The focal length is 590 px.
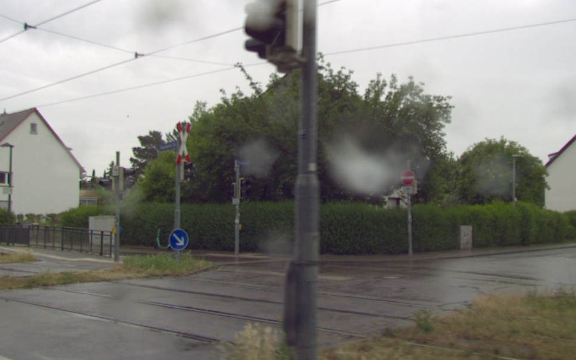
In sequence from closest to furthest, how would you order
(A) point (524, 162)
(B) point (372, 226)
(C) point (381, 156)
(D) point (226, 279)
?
(D) point (226, 279) → (B) point (372, 226) → (C) point (381, 156) → (A) point (524, 162)

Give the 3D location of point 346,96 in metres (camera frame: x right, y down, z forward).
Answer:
(2.38, -3.24, 23.96)

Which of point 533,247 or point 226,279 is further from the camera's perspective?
point 533,247

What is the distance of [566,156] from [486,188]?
37.5 m

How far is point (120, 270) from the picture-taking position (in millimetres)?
15784

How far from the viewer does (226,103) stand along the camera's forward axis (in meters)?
27.6

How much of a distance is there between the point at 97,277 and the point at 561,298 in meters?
9.91

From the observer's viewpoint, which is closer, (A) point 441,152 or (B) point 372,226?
(B) point 372,226

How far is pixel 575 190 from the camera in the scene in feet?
226

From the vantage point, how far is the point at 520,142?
125ft

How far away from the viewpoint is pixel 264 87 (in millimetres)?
28010

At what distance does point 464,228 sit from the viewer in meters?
26.3

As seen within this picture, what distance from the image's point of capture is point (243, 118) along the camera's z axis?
23588 millimetres

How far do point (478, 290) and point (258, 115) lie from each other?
53.5 feet

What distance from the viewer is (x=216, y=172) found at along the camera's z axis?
2747 cm

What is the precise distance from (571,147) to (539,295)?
66.0m

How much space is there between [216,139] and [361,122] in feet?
25.3

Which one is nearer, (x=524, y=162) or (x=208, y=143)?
(x=208, y=143)

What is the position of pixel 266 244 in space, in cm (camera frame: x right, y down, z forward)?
(-89, 265, 2495)

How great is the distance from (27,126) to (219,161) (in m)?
39.2

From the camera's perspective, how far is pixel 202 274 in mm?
14892

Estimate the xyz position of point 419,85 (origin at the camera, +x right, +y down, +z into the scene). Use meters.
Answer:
(5.58, -3.92, 25.36)

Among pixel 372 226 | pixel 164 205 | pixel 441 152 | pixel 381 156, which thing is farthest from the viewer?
pixel 164 205
